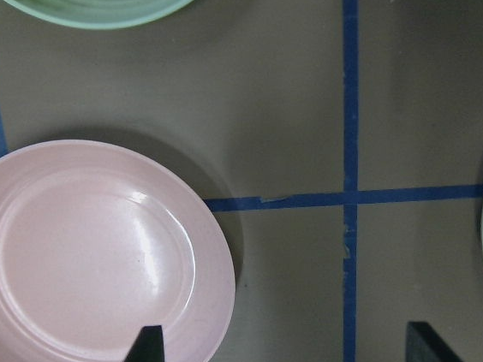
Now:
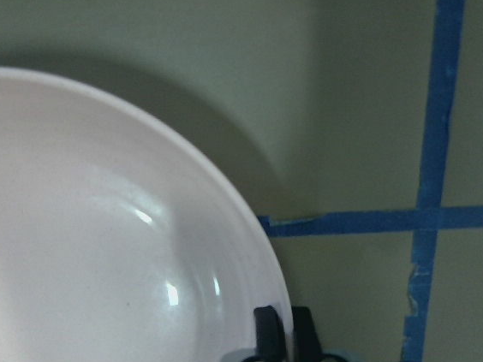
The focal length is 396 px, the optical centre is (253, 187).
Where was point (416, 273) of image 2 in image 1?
[347, 230]
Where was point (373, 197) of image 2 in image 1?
[319, 184]
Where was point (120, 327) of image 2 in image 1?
[167, 268]
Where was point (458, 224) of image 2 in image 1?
[370, 200]
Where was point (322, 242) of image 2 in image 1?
[290, 212]
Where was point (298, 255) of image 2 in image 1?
[276, 221]
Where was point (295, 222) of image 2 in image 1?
[274, 201]
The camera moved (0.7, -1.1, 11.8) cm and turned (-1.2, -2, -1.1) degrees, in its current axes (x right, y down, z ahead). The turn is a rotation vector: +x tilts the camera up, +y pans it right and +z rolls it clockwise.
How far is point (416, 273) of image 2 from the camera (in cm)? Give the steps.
Match in image 1: (347, 230)
Lens distortion: small
With the camera's turn undone = (347, 230) rotated by (1.2, 2, 1.1) degrees = (361, 224)
Disparity in x = 361 - 416 = -55 px
Pixels from centre = 361 - 253 = 108 px
Depth = (focal length × move right - pixels from centre × move ahead) / disparity = (396 × 0.7 - 108 × 11.8) / (-55) = (277.2 - 1274.4) / (-55) = -997.2 / (-55) = 18.1 cm
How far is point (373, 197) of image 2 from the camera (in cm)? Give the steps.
Match in image 1: (319, 184)
Lens distortion: small
With the camera's turn undone = (319, 184) rotated by (1.2, 2, 1.1) degrees = (333, 177)
Disparity in x = 333 - 373 = -40 px
Pixels from centre = 333 - 253 = 80 px
Depth = (focal length × move right - pixels from centre × move ahead) / disparity = (396 × 0.7 - 80 × 11.8) / (-40) = (277.2 - 944) / (-40) = -666.8 / (-40) = 16.7 cm
